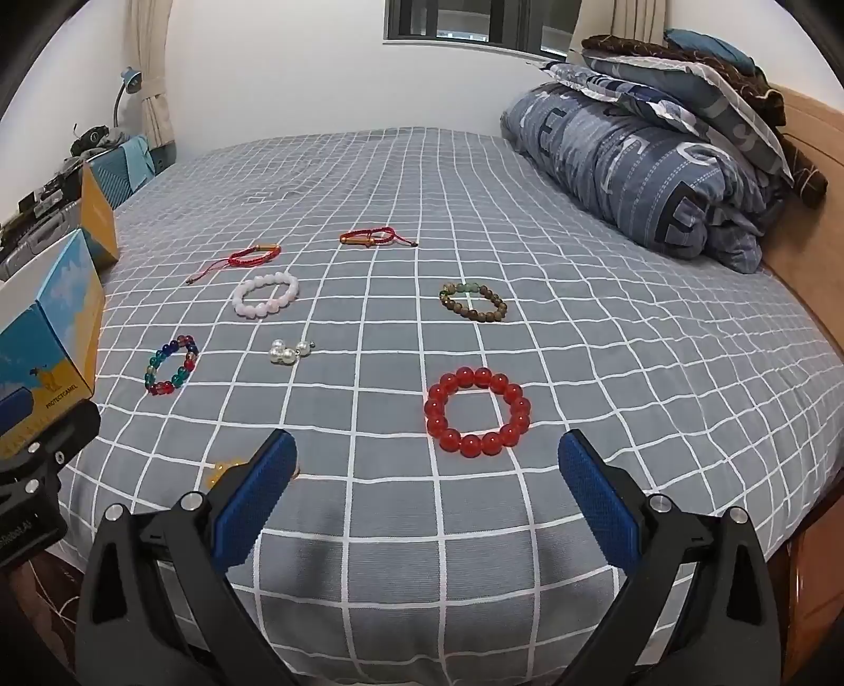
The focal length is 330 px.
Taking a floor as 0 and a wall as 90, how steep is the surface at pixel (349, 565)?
Approximately 0°.
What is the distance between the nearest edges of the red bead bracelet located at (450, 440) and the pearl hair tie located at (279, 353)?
Approximately 98 millimeters.
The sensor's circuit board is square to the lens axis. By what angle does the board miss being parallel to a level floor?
Approximately 49°.
